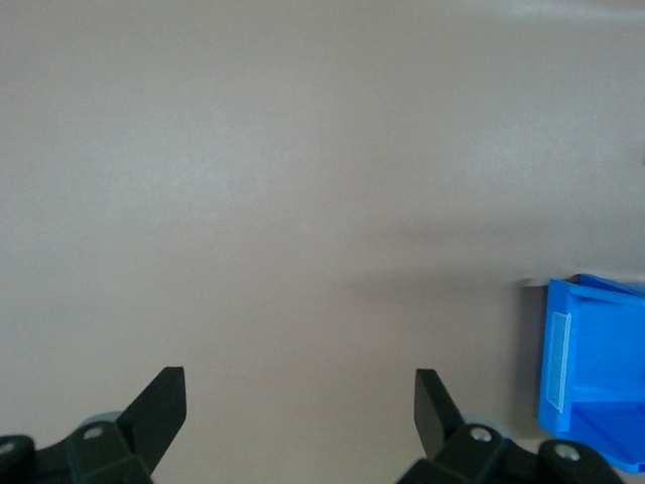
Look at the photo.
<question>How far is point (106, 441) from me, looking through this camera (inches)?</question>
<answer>4.0 inches.</answer>
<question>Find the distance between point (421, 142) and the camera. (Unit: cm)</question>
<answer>Point (421, 142) sits about 61.2 centimeters away.</answer>
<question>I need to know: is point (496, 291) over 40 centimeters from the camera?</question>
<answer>Yep.</answer>
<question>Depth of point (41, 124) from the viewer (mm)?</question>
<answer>Roughly 611 millimeters.</answer>
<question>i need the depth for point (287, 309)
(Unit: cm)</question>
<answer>It's about 64.5 centimeters away.</answer>
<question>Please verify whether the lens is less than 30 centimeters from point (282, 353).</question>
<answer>Nope.</answer>
